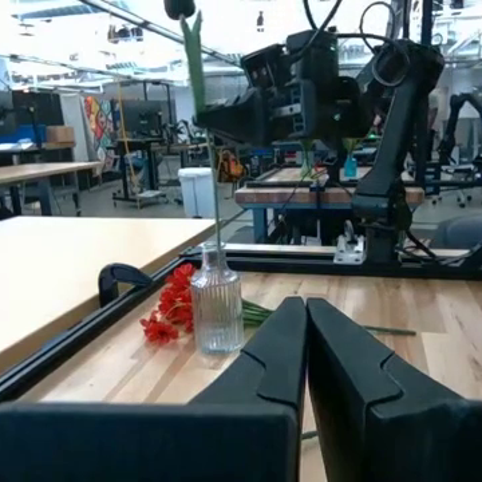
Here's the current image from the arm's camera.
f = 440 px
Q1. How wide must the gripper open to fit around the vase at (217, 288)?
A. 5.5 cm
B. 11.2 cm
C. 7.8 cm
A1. A

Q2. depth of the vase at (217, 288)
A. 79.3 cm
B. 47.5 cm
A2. B

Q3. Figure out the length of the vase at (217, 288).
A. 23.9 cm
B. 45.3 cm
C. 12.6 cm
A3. C

